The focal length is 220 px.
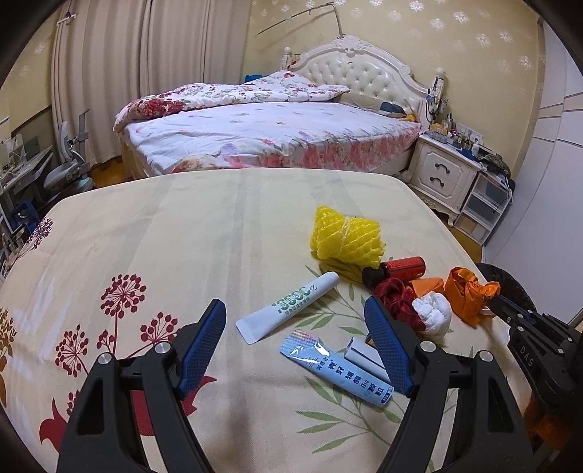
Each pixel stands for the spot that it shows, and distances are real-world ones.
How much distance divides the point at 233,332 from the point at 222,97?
1.269m

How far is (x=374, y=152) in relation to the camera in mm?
941

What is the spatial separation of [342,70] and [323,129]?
1711 mm

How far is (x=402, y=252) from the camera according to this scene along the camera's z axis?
249mm

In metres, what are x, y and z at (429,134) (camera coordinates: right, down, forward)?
(1.049, -0.864, 1.358)

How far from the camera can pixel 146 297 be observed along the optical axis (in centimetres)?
17.2

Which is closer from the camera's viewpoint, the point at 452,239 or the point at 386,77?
the point at 452,239

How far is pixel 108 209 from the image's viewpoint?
262mm

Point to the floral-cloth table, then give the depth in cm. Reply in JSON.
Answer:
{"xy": [182, 237], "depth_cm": 23.5}

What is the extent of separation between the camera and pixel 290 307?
0.174 meters

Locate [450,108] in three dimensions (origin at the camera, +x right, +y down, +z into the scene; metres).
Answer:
(1.346, -1.178, 1.303)

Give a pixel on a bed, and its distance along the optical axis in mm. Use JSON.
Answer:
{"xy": [270, 138], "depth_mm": 563}

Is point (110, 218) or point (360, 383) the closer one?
point (360, 383)

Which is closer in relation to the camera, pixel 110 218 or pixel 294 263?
pixel 294 263

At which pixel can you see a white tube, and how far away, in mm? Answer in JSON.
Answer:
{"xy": [288, 307], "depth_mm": 173}

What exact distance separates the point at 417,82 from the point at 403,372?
223.7 centimetres

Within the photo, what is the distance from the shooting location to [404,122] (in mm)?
1335

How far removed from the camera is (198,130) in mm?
578

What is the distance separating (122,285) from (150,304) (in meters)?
0.047

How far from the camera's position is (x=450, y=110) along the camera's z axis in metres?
1.314

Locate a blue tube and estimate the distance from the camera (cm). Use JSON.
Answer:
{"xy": [339, 368], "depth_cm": 13.8}
